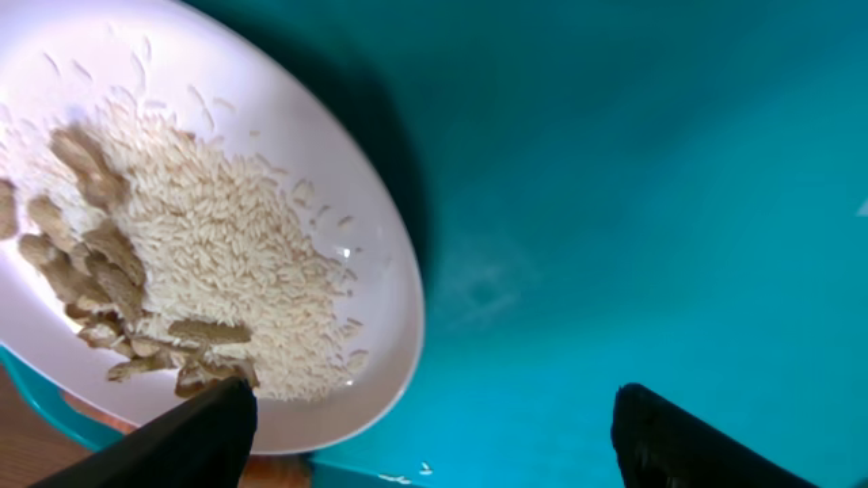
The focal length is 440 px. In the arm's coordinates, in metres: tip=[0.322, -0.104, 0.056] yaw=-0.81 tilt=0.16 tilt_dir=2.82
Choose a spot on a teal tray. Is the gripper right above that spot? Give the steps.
Teal tray: pixel (613, 141)
Where the gripper would land: (459, 249)
Error right in the image ≈ 0.044 m
Error up in the image ≈ 0.040 m
Image right, in the arm's axes = (cos(yaw), sin(yaw)) = (cos(-0.81), sin(-0.81)) = (0.689, -0.724)
Image up, in the arm's axes = (-sin(yaw), cos(yaw)) = (0.724, 0.689)
Move = error right · image right + error up · image up = 0.044 · (0.689, -0.724) + 0.040 · (0.724, 0.689) = (0.059, -0.004) m
Goal = tip + move = (0.322, -0.104) + (0.059, -0.004) = (0.381, -0.108) m
Distance to move = √(0.059² + (-0.004)²) = 0.059 m
Lined up (within 0.02 m)? 0.059 ≥ 0.02, so no
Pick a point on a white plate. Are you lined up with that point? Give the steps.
White plate: pixel (91, 34)
Where the gripper would land: (459, 249)
Error right in the image ≈ -0.105 m
Error up in the image ≈ 0.065 m
Image right, in the arm's axes = (cos(yaw), sin(yaw)) = (cos(-0.81), sin(-0.81)) = (0.689, -0.724)
Image up, in the arm's axes = (-sin(yaw), cos(yaw)) = (0.724, 0.689)
Move = error right · image right + error up · image up = -0.105 · (0.689, -0.724) + 0.065 · (0.724, 0.689) = (-0.025, 0.121) m
Goal = tip + move = (0.322, -0.104) + (-0.025, 0.121) = (0.297, 0.017) m
Distance to move = √((-0.025)² + 0.121²) = 0.124 m
Lined up (within 0.02 m)? 0.124 ≥ 0.02, so no
